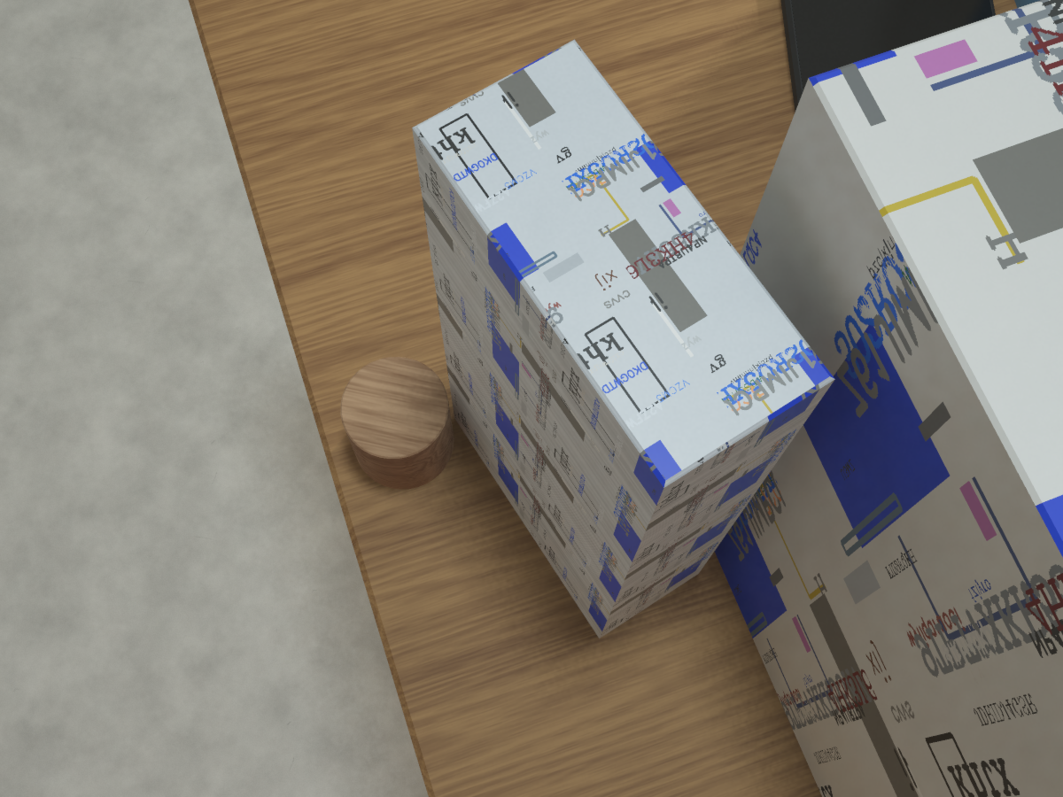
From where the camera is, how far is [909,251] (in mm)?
199

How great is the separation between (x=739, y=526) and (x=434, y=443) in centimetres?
9.3

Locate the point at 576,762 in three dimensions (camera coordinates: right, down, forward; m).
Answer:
(0.013, 0.109, 0.375)

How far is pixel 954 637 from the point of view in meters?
0.23

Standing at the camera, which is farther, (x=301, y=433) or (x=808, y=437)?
(x=301, y=433)

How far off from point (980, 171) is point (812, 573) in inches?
5.04

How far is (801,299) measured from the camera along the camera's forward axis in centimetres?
24.9

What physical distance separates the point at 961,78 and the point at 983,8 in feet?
0.91

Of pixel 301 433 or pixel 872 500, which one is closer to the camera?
pixel 872 500

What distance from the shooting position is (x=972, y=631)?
22.5 centimetres

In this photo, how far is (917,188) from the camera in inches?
8.00

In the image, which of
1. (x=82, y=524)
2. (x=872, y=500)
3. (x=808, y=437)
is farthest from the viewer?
(x=82, y=524)

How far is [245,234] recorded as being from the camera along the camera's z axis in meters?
1.36

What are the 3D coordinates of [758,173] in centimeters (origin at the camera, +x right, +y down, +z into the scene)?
(8.0, -8.0, 44.2)

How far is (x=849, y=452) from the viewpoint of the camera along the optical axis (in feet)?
0.83

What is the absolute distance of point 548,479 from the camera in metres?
0.32

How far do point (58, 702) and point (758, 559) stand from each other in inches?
40.38

